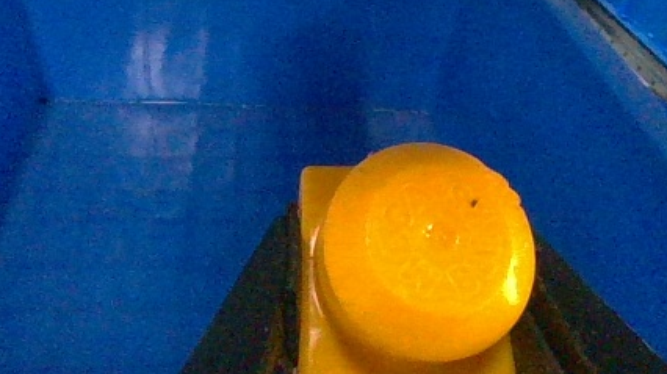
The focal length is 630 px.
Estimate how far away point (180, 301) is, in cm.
35.8
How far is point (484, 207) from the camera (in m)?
0.073
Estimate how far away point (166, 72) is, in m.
0.479
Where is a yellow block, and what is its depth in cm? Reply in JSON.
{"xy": [415, 258], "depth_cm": 7.0}
